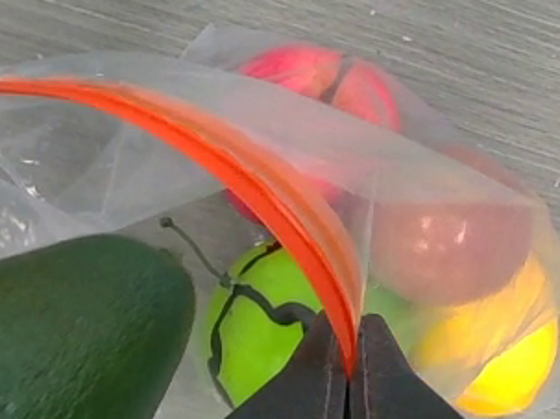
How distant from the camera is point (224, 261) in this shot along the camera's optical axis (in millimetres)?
345

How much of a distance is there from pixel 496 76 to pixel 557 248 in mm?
91

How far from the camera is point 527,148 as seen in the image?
13.85 inches

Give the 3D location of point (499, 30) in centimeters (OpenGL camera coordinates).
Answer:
(11.1, 9.0, -36.0)

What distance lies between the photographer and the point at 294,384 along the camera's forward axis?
102 mm

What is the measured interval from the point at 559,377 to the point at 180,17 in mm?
254

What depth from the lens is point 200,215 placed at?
1.152ft

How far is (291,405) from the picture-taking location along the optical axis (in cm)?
9.5

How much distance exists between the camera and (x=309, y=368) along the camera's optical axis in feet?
0.360

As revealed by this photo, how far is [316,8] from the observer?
36.4cm

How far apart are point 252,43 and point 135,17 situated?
58 millimetres

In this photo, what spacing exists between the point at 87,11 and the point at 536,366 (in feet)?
0.876

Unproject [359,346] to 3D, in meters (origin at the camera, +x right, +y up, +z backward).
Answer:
(0.014, -0.023, -0.121)

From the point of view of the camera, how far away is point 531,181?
0.349 meters

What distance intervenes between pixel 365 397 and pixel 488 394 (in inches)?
8.18

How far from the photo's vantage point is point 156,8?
0.367 m

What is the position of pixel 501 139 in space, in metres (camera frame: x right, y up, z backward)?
(0.110, 0.035, -0.353)
